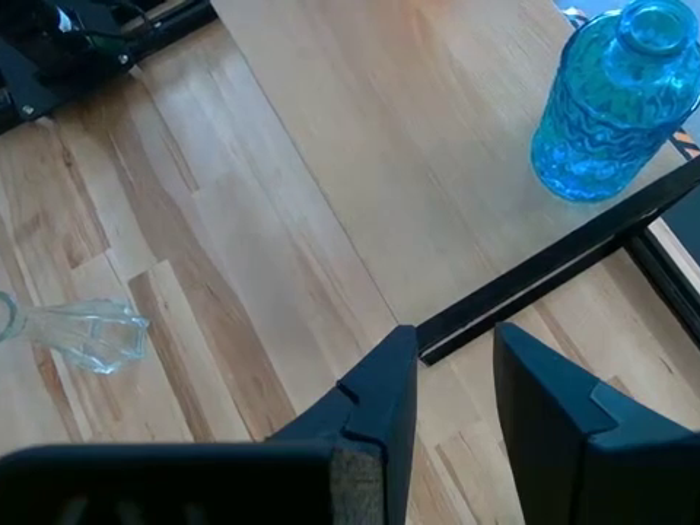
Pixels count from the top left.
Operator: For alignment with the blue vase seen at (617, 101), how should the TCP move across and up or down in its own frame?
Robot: 3.0 in right; 2.0 in up
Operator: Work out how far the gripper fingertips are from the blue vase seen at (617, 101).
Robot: Roughly 5.7 in
